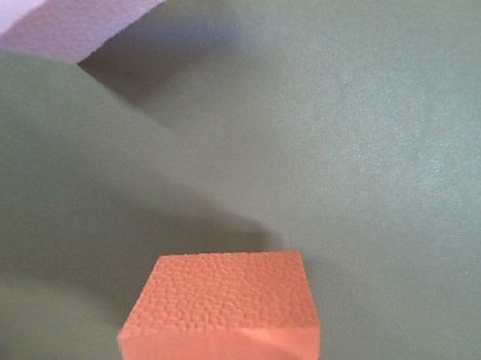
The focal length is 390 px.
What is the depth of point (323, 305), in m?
0.203
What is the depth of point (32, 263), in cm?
19.6
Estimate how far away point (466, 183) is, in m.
0.185
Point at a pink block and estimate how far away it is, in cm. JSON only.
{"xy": [58, 16], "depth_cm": 12.3}
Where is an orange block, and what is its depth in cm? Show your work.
Position in the image: (220, 338)
Endpoints: (122, 354), (318, 354)
Apparent size = 318 − 122 = 196 px
Real size ≈ 5.8 cm
Distance = focal length × real size / apparent size = 390 × 5.8 / 196 = 11.5 cm
